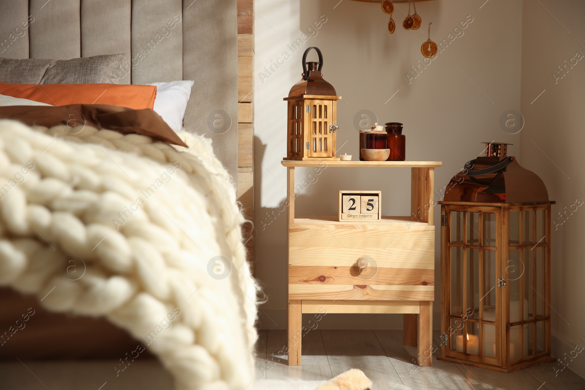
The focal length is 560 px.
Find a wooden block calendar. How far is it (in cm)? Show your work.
Pixel: (359, 205)
Opposite edges: (339, 205), (380, 205)
Size in the image = 380 - 339 = 41 px
Real size: about 11.2 cm
Depth = focal length * real size / size in the image = 560 * 11.2 / 41 = 153.0 cm
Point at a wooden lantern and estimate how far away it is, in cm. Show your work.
Pixel: (497, 266)
Opposite edges: (495, 145), (497, 369)
Size in the image = sqrt((497 - 495)^2 + (369 - 145)^2) = 224 px
Real size: about 59.0 cm
Depth = focal length * real size / size in the image = 560 * 59.0 / 224 = 147.5 cm
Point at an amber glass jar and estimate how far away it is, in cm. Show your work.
Pixel: (395, 141)
Opposite edges: (393, 121), (398, 161)
Size in the image = sqrt((398 - 393)^2 + (161 - 121)^2) = 40 px
Real size: about 11.0 cm
Depth = focal length * real size / size in the image = 560 * 11.0 / 40 = 154.0 cm
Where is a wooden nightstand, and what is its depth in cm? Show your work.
Pixel: (364, 260)
Opposite edges: (289, 313), (431, 214)
Size in the image = sqrt((431 - 289)^2 + (313 - 214)^2) = 173 px
Real size: about 45.4 cm
Depth = focal length * real size / size in the image = 560 * 45.4 / 173 = 147.0 cm
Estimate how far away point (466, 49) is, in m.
1.773
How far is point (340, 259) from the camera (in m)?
1.460
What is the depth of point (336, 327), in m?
1.786
